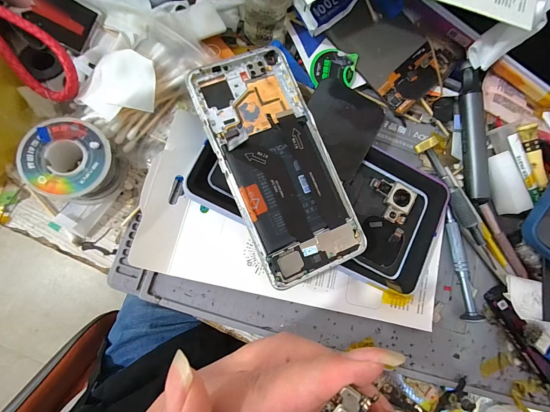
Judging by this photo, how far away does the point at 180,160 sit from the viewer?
0.201 metres

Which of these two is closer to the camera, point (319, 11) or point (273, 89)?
point (273, 89)

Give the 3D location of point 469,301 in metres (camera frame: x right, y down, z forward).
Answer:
(0.159, 0.078, 0.216)

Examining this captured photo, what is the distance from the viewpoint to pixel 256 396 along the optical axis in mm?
102

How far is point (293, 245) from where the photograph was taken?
0.184 m

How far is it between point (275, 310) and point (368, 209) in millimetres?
106

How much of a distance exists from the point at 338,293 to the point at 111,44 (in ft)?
0.852

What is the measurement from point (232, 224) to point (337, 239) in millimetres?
78

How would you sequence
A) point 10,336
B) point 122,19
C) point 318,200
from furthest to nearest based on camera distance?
1. point 10,336
2. point 122,19
3. point 318,200

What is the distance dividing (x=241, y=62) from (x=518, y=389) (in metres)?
0.341

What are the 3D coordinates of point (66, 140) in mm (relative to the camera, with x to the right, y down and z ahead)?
(-138, -44, 184)

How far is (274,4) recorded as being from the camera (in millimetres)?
205

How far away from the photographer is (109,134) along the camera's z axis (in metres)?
0.200

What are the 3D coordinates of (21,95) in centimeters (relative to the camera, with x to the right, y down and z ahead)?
(-17.9, -7.8, 19.7)

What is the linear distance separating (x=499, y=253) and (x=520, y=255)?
19 millimetres

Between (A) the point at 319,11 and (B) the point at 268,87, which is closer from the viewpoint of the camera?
(B) the point at 268,87

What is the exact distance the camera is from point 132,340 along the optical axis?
383 mm

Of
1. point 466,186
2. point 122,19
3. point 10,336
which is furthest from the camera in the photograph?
point 10,336

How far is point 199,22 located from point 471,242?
0.940 feet

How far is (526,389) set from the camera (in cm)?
21.8

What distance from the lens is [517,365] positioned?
0.220 meters

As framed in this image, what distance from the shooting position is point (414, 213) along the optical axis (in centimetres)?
21.6

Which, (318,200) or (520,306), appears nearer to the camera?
(318,200)
